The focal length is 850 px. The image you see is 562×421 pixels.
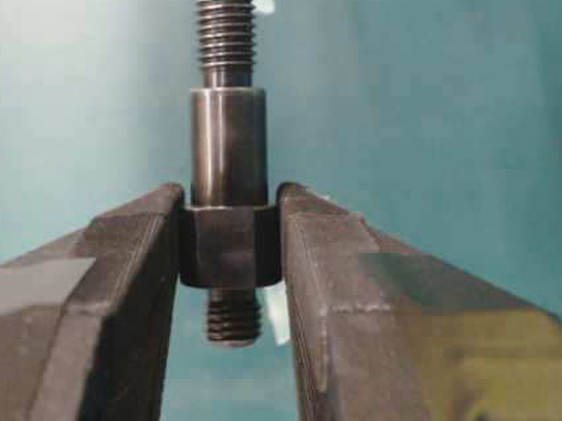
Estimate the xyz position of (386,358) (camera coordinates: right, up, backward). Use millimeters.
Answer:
(9, -13, -74)

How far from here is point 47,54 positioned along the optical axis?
0.229 meters

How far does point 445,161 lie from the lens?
0.218 m

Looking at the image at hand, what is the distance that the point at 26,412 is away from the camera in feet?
0.214

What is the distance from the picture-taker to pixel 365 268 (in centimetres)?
9.8

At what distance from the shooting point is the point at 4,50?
22.9 centimetres

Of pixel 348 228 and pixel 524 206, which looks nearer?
pixel 348 228

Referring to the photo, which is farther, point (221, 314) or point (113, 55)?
point (113, 55)

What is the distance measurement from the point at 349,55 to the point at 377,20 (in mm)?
12

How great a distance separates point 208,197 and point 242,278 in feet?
0.052

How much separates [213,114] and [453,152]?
3.47 inches

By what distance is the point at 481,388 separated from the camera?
6.9 centimetres

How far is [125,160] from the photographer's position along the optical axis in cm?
22.1

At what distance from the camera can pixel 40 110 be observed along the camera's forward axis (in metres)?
0.228

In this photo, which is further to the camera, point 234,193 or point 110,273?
point 234,193

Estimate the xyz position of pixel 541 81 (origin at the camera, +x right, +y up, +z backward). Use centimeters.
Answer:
(6.8, 3.3, -22.3)

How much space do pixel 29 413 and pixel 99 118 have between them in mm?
168
